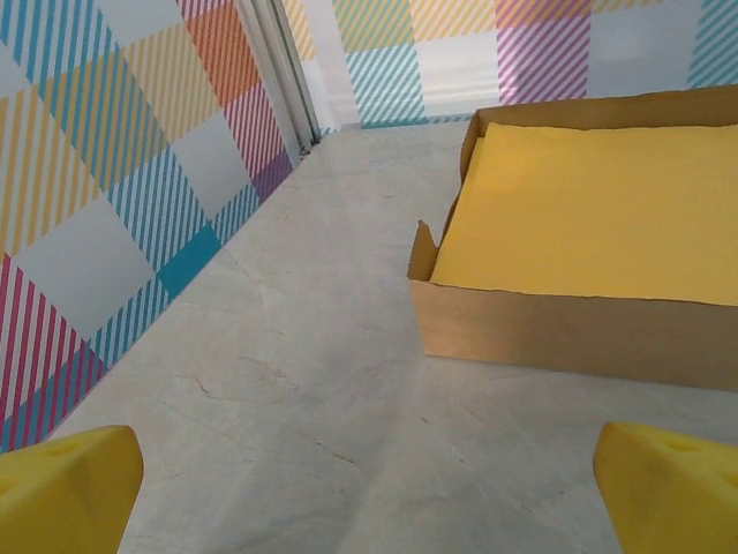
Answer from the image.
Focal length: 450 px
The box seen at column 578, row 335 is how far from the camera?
20.5 cm.
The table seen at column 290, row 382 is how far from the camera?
26.4 cm.
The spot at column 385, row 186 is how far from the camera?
42.1 cm.
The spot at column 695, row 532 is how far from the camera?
6.7 cm.
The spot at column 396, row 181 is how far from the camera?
42.5 cm.
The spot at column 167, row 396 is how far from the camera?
27.8 cm.
